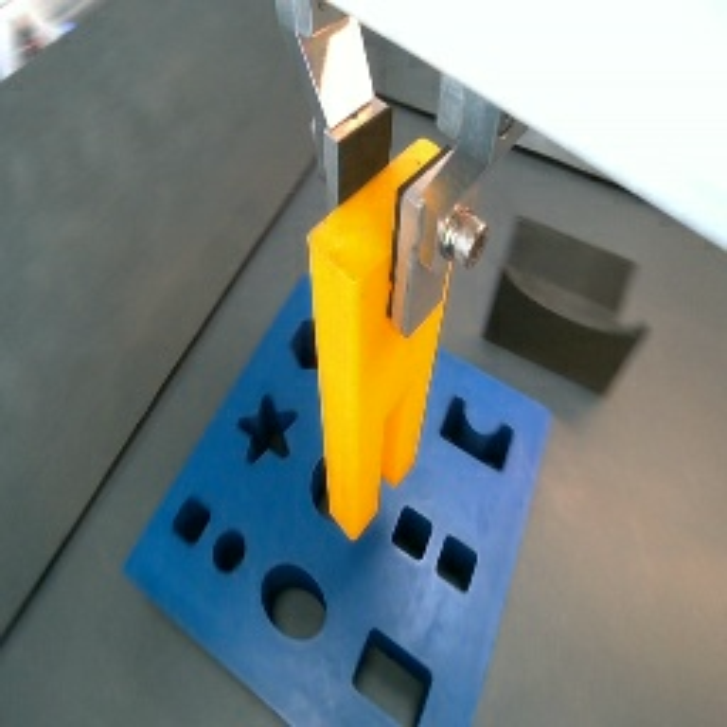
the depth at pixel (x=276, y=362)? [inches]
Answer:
about 14.3 inches
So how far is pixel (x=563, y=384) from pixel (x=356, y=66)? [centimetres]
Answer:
about 35.0 centimetres
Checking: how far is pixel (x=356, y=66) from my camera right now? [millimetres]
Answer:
about 130 millimetres
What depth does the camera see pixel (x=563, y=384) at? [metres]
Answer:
about 0.411 metres
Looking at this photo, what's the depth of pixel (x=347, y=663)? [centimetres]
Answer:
about 26.9 centimetres
